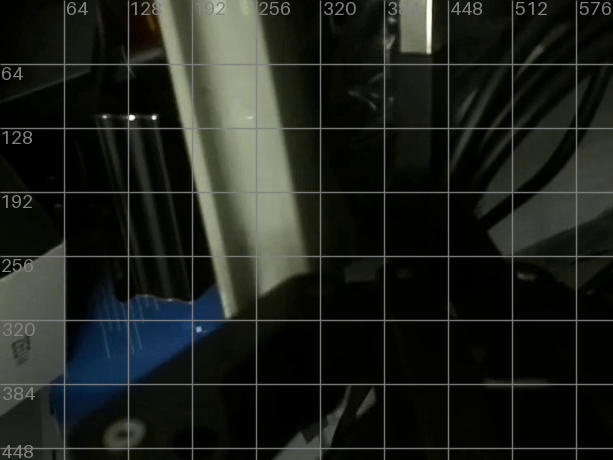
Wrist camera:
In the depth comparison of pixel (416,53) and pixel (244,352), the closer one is pixel (244,352).
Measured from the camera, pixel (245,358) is four inches away.
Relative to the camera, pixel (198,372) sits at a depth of four inches.
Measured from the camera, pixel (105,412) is three inches away.
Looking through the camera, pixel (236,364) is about four inches away.
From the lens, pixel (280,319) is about four inches away.
